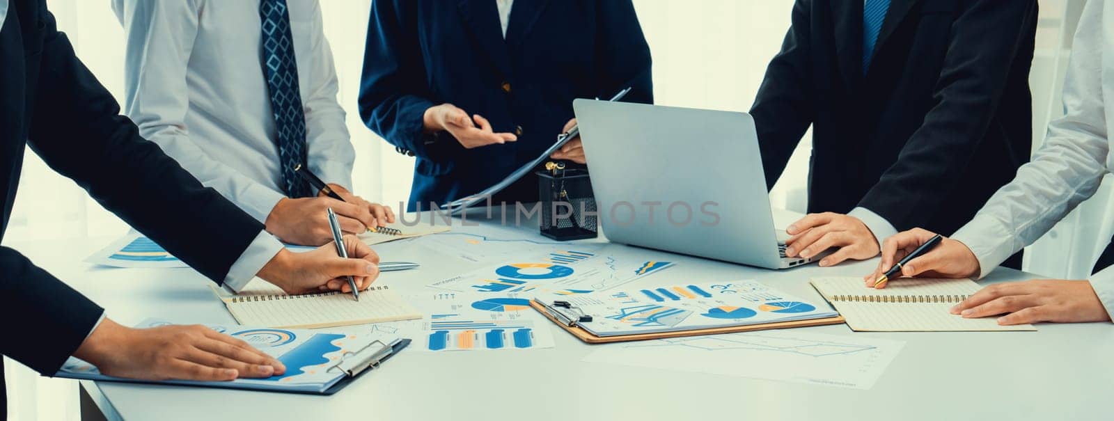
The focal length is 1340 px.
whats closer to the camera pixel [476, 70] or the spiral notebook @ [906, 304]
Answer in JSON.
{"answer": "spiral notebook @ [906, 304]"}
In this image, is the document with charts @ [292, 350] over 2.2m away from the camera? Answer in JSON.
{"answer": false}
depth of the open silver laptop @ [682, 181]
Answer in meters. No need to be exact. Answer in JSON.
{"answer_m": 1.68}
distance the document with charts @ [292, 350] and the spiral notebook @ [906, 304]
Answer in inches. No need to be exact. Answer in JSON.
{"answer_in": 26}
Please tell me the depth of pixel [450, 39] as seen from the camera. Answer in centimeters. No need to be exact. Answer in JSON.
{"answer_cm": 219}
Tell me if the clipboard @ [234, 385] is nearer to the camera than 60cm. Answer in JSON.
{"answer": false}
